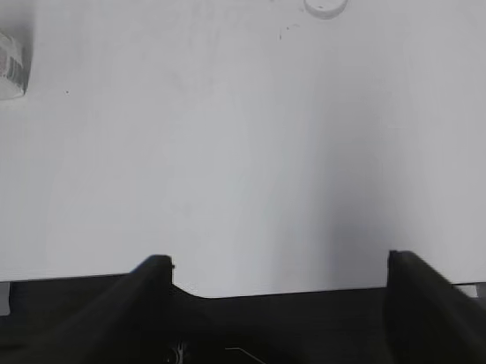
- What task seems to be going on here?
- Possibly tabletop manipulation
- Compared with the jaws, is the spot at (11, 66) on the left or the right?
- Left.
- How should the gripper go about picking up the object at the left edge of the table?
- Move left first to bring it fully into view, then close the fingers gently around its sides.
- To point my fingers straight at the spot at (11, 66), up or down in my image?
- That's a move up.
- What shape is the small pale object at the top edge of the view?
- It looks round, like a small disc or ring.
